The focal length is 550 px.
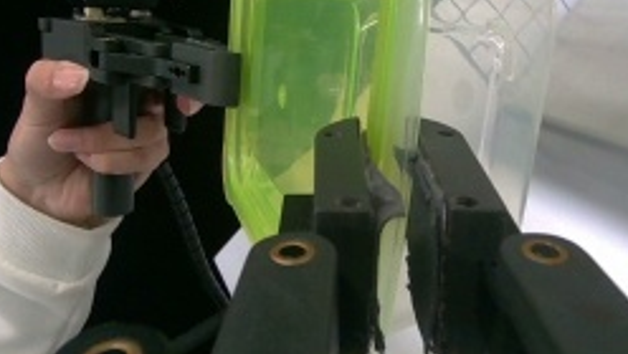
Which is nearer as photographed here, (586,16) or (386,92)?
(386,92)

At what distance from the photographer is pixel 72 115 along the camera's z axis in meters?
0.306

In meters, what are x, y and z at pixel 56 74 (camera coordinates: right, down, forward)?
(-0.122, -0.049, 0.264)

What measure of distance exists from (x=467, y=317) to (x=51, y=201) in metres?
0.317

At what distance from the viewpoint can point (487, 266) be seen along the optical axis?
0.255ft

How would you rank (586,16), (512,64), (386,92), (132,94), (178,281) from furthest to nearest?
1. (178,281)
2. (586,16)
3. (132,94)
4. (512,64)
5. (386,92)

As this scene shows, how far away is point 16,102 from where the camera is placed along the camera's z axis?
1061 millimetres

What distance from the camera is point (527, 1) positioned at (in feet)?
0.499

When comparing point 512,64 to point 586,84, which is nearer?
point 512,64

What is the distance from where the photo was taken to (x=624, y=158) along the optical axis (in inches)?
13.12

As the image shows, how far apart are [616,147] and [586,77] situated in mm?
64

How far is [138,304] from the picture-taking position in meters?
1.403

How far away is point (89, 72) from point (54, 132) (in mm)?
60

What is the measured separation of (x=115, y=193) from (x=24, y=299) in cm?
10.2

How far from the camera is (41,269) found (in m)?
0.356

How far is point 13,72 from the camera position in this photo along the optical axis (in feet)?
3.388

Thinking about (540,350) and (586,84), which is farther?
(586,84)

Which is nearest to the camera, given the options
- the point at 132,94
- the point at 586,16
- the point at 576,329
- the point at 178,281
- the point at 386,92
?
the point at 576,329

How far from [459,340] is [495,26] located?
0.349ft

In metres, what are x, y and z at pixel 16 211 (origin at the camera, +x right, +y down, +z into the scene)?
(-0.178, 0.020, 0.340)

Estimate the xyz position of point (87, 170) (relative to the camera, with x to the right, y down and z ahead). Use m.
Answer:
(-0.134, -0.004, 0.333)

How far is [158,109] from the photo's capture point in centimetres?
30.3

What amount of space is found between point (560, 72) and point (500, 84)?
27.8 centimetres
